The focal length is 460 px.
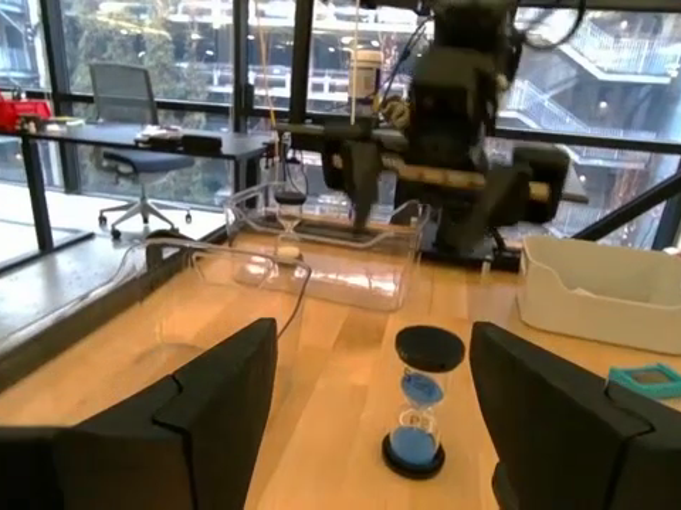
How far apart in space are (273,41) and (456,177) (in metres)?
3.478

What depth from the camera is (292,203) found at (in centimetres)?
65.9

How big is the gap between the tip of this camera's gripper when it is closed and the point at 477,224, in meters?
0.230

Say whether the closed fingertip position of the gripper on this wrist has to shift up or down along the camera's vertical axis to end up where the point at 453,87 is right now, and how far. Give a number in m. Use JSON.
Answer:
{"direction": "up", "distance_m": 0.136}

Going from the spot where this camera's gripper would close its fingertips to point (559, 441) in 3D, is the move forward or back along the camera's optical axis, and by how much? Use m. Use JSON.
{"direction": "back", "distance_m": 0.038}

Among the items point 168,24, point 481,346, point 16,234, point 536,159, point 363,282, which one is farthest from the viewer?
point 168,24

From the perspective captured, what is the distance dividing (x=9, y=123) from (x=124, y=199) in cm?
167.8

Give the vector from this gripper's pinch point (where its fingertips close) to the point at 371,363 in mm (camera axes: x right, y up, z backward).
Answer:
(23, -88, -348)

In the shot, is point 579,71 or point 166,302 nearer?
point 166,302

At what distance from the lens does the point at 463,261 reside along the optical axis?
0.741m

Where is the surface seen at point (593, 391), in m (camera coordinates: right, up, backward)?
(0.039, -0.021, -0.071)

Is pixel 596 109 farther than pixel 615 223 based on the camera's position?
Yes

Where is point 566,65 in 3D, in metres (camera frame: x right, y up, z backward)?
(1.542, 1.292, -3.162)

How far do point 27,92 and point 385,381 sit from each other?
4.700 metres

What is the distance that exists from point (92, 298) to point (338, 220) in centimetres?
46.0

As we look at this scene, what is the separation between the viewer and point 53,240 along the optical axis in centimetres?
301.2

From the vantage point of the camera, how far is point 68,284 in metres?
2.527

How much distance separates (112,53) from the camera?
12.090 feet

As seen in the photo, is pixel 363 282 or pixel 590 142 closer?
pixel 363 282

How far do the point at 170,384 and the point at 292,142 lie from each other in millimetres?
1242

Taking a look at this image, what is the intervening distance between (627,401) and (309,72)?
133.2 cm

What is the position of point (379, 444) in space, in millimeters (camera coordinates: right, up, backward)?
(30, -147, -354)

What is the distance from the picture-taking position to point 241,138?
93.89 inches

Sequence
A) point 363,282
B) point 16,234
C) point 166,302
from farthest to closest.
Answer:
point 16,234, point 363,282, point 166,302

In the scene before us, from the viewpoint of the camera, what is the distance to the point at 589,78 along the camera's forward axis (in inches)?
124.51

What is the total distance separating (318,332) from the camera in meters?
0.507

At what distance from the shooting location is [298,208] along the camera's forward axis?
2.229ft
